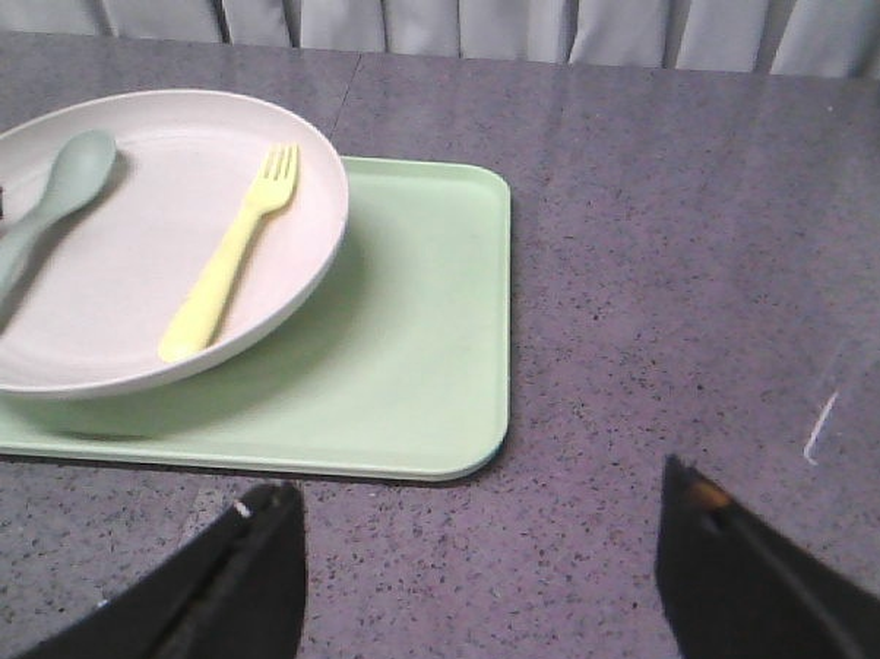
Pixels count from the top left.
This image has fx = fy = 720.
**Question:** Do I correct left or right to get aligned with the plate at column 124, row 262?
**Answer:** left

**Question:** Do I correct left or right to get aligned with the pale grey-green spoon at column 82, row 164?
**Answer:** left

**Question:** Do I correct left or right to get aligned with the yellow fork at column 193, row 328?
**Answer:** left

**Question:** Do I correct left or right to get aligned with the tray at column 382, row 380?
**Answer:** left

**Question:** how much further does the gripper need to advance to be level with the pale grey-green spoon at column 82, row 164
(in inches)
**Answer:** 13.9

**Question:** How much approach distance remains between the fingertips and the yellow fork at column 193, row 328? (in inches)
**Answer:** 10.0

**Question:** How far above or below the gripper's pointing line does the pale grey-green spoon at column 82, row 164 sit in the in-hand camera? (in inches) Count up as positive.
**Answer:** 0.5

